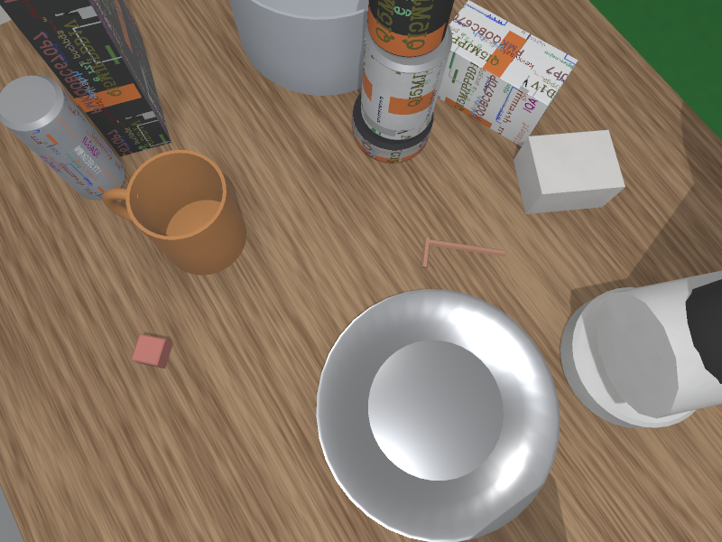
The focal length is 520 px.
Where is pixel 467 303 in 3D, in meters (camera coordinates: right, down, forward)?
(0.102, 0.031, 0.499)

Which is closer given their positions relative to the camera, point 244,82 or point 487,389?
point 487,389

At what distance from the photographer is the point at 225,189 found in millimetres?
438

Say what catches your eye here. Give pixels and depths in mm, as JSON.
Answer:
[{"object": "block", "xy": [152, 350], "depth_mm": 468}, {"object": "hex key", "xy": [455, 246], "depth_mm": 528}, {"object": "box", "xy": [501, 73], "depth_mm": 509}, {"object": "can", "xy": [60, 135], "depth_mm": 431}]

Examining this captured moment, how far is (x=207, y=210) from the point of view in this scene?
1.747ft

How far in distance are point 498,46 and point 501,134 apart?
93 mm

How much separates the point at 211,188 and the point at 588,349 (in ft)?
1.263

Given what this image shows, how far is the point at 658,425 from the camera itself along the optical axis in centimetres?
45.6

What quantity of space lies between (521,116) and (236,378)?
385 millimetres

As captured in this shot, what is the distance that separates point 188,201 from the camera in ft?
1.738

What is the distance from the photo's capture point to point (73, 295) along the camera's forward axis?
0.505 meters

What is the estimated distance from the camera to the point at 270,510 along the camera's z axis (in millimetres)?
454

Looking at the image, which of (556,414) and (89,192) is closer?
(556,414)

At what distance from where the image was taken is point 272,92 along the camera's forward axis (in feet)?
1.912

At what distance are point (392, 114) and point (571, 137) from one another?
18.6 centimetres

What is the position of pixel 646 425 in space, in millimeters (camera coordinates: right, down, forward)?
(250, 135, 455)

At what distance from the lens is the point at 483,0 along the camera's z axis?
63.3cm

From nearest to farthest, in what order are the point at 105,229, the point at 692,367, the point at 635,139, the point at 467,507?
the point at 692,367 → the point at 467,507 → the point at 105,229 → the point at 635,139
